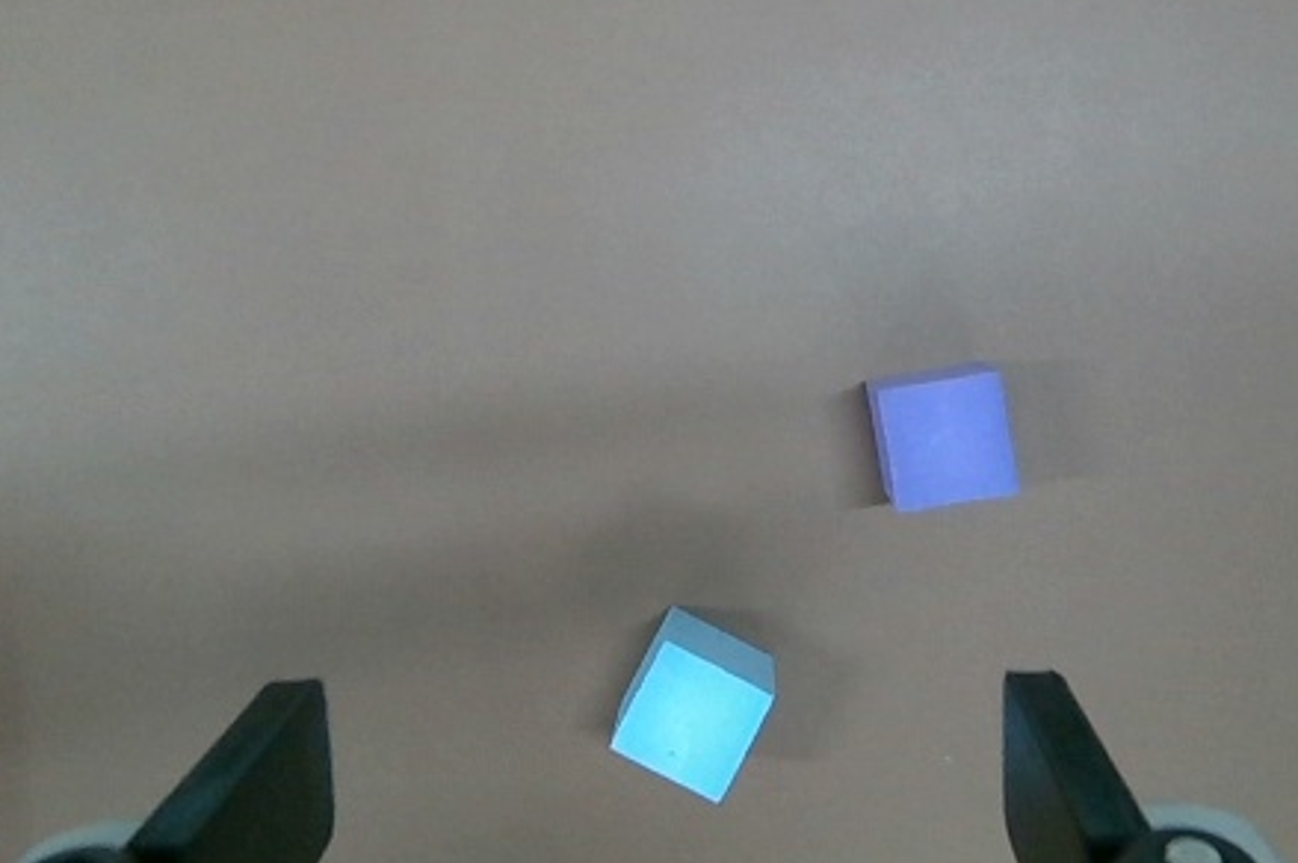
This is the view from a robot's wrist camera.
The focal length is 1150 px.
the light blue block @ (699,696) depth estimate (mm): 548
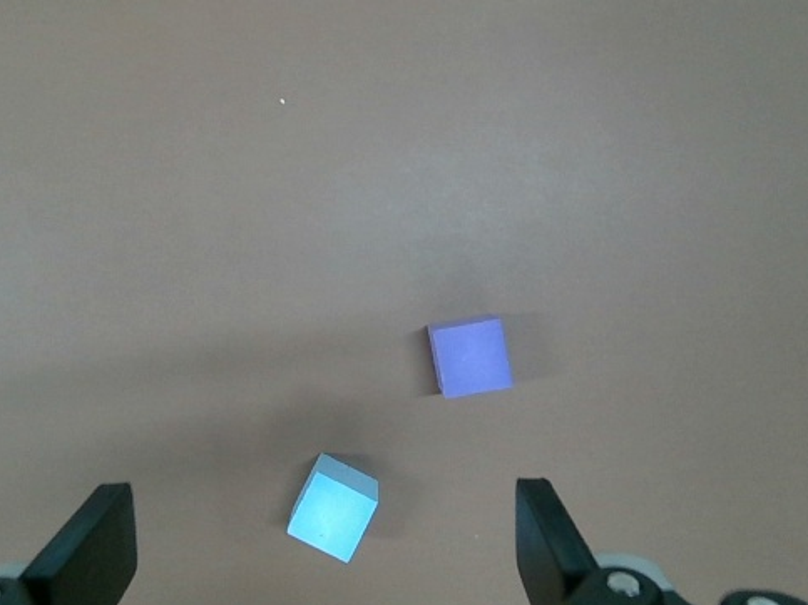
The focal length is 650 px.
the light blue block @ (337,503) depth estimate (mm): 555
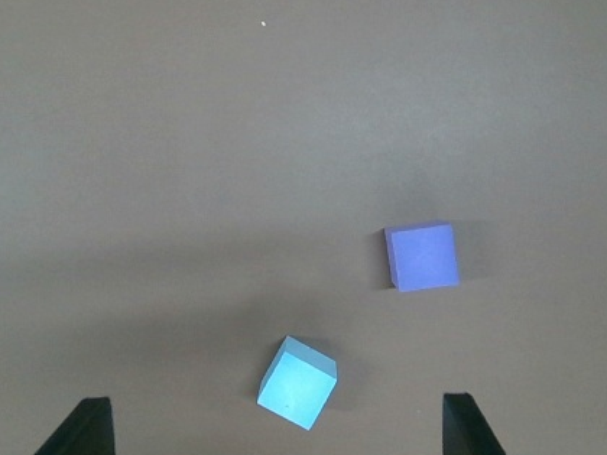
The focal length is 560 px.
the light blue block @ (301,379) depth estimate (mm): 553
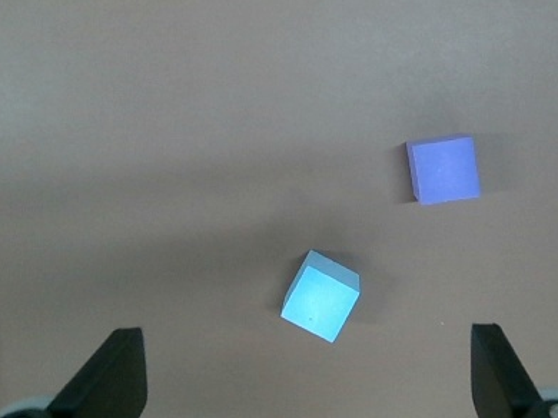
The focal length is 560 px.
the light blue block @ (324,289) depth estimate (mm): 551
